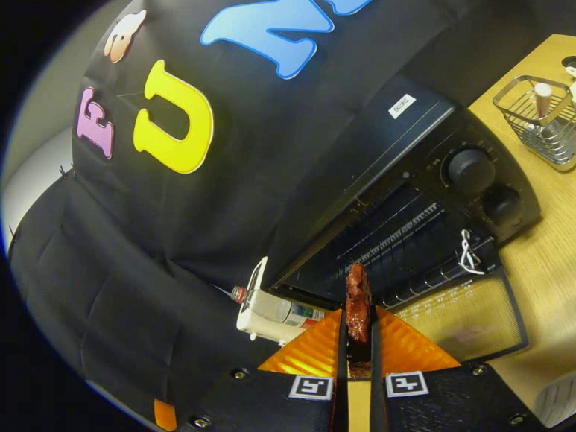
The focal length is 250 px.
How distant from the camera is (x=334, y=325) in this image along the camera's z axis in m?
0.11

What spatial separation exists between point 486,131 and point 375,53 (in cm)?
37.4

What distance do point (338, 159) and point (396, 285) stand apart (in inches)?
8.05

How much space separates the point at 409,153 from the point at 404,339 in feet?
0.44

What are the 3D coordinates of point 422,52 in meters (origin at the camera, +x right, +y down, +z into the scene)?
(0.232, -0.371, 0.308)

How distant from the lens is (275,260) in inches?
12.94

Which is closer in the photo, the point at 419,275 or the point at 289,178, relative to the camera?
the point at 419,275

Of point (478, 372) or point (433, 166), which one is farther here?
point (433, 166)

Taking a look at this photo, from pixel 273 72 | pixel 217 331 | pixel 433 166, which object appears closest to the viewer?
pixel 433 166

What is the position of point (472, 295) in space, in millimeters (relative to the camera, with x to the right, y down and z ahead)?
(191, 103, 188)

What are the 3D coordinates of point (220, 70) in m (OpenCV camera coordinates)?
(-0.187, -0.372, 0.448)

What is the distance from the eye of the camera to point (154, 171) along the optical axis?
2.328ft

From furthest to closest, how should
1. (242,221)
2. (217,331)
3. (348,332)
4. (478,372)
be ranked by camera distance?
1. (217,331)
2. (242,221)
3. (348,332)
4. (478,372)

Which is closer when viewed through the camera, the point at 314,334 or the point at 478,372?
the point at 478,372

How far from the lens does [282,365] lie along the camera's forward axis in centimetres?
8.1

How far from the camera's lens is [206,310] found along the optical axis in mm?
996

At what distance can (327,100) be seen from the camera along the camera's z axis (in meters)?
0.45

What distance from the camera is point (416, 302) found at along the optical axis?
0.854ft

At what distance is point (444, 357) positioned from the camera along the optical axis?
0.07m

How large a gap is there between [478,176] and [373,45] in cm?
40.6

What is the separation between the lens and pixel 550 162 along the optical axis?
14.2cm

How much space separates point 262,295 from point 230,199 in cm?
42.0

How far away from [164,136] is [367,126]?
1.913ft
